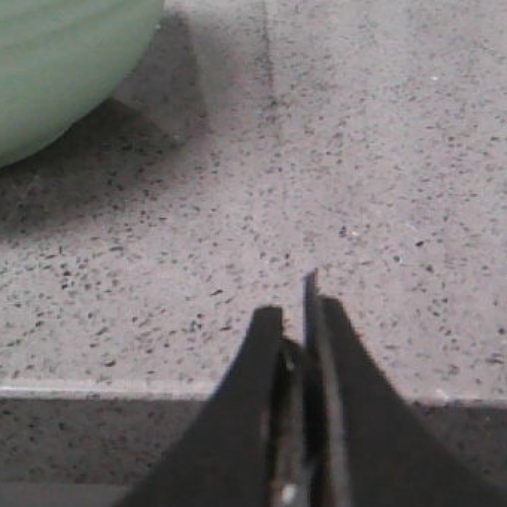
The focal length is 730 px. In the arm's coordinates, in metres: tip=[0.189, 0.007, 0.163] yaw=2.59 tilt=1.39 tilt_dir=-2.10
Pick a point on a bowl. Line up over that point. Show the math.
Bowl: pixel (8, 12)
Spot straight below the gripper: below the picture
Gap right in the picture ≈ -0.077 m
Gap up in the picture ≈ 0.108 m
Picture right, in the arm's axes = (cos(yaw), sin(yaw)) = (cos(2.59), sin(2.59)) = (-0.852, 0.524)
Picture up, in the arm's axes = (-sin(yaw), cos(yaw)) = (-0.524, -0.852)
Move = gap right × picture right + gap up × picture up = -0.077 × (-0.852, 0.524) + 0.108 × (-0.524, -0.852) = (0.009, -0.132) m
Target = tip + move = (0.189, 0.007) + (0.009, -0.132) = (0.198, -0.125) m
Length of the move = √(0.009² + (-0.132)²) = 0.132 m
Lined up before moving (within 0.02 m)? 0.132 ≥ 0.02, so no
